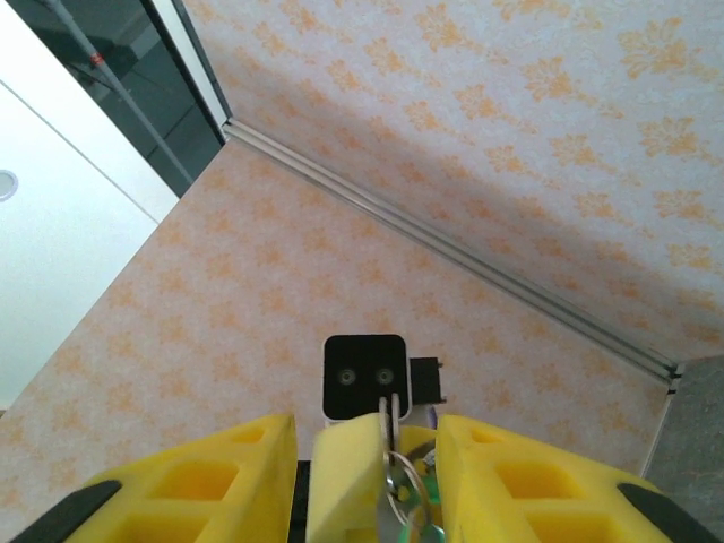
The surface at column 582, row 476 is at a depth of 7 cm.
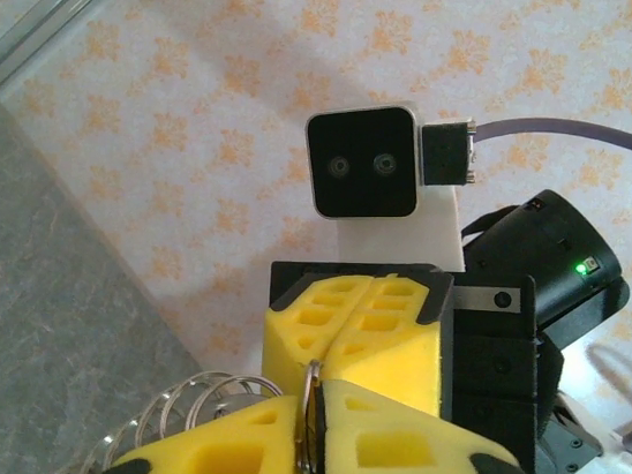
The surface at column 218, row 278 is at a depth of 66 cm.
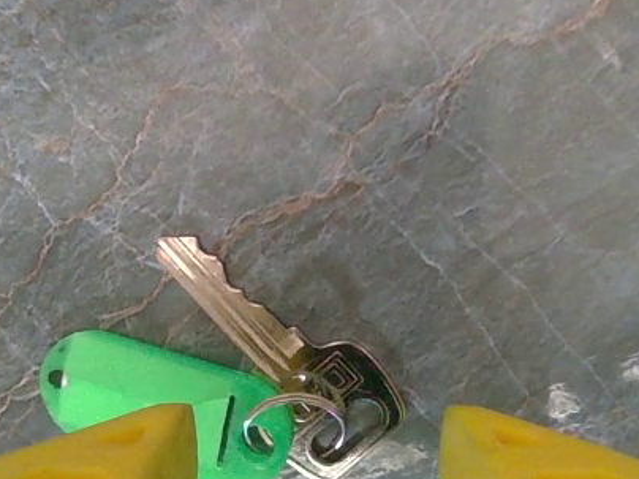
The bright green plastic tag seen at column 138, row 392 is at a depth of 11 cm.
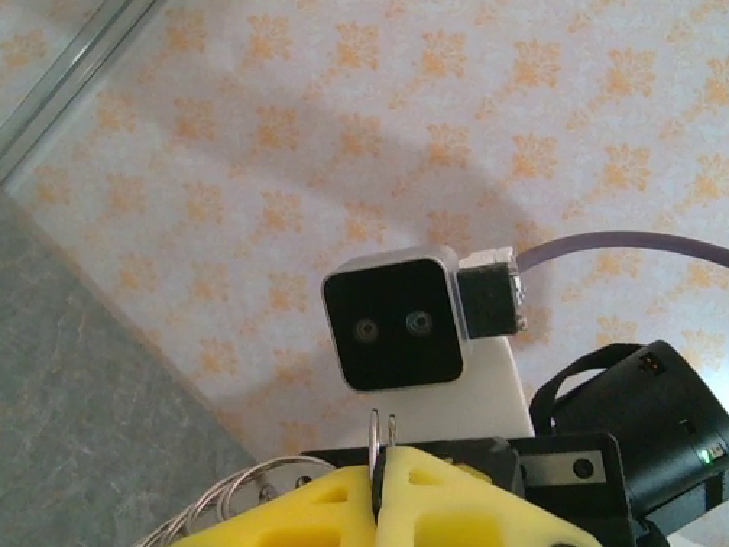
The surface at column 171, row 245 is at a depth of 68 cm.
